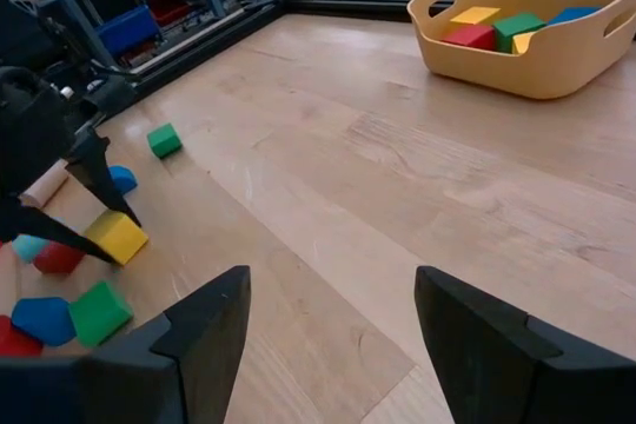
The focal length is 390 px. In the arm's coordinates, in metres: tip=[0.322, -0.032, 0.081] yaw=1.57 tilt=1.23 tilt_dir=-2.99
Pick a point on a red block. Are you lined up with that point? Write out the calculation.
Red block: pixel (58, 256)
Going straight down, the gripper lands at: (403, 400)
Offset right in the image: about -0.251 m
Offset up in the image: about 0.142 m
Image right, in the arm's axes = (cos(yaw), sin(yaw)) = (cos(1.57), sin(1.57)) = (0.001, 1.000)
Image up, in the arm's axes = (-sin(yaw), cos(yaw)) = (-1.000, 0.001)
Move = offset right * image right + offset up * image up = -0.251 * (0.001, 1.000) + 0.142 * (-1.000, 0.001) = (-0.142, -0.251) m
Target = tip + move = (0.322, -0.032) + (-0.142, -0.251) = (0.180, -0.283) m
Distance to move = sqrt((-0.142)^2 + (-0.251)^2) = 0.288 m
Lined up (within 0.02 m)? 0.288 >= 0.02, so no
